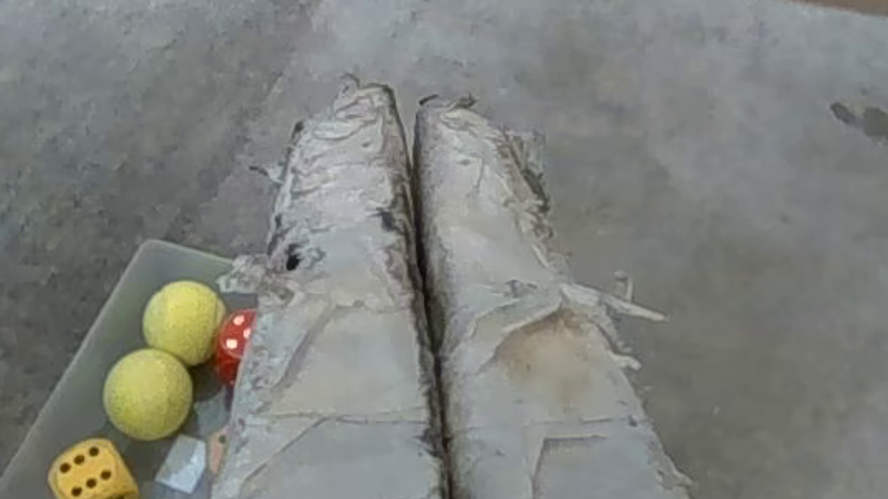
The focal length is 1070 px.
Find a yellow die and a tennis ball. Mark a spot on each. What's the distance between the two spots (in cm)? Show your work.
Yellow die: at (91, 481), depth ~ 74.5 cm
Tennis ball: at (151, 382), depth ~ 78.8 cm
Difference in the image plane ~ 7.1 cm
Depth difference = 78.8 - 74.5 = 4.3 cm
Straight-line distance = sqrt(difference in the image plane**2 + depth difference**2) = sqrt(7.1**2 + 4.3**2) = 8.3 cm
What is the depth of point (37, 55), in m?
1.133
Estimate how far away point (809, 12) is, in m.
1.070
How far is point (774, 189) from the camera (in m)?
0.927
